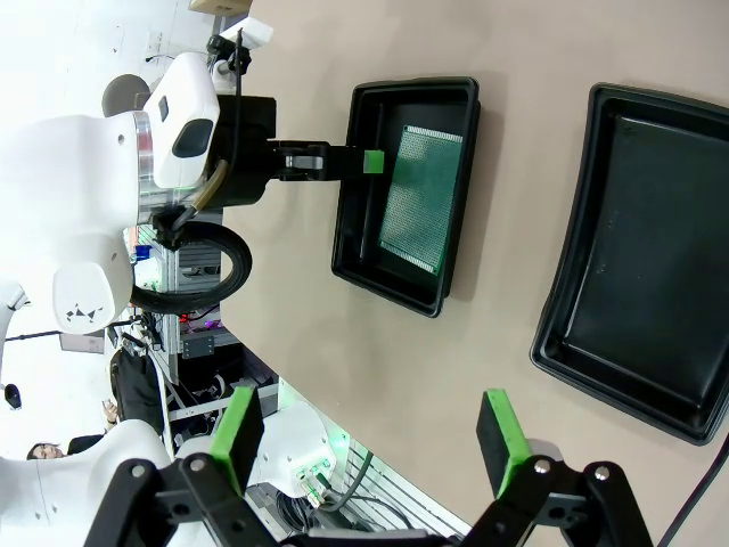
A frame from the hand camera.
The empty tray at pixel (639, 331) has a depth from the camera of 22 cm.
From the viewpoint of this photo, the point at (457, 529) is 53 cm away.
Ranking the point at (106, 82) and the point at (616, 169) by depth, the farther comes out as the point at (106, 82).
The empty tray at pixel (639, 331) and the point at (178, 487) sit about 27 cm from each other.
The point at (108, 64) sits 225 cm from the camera.
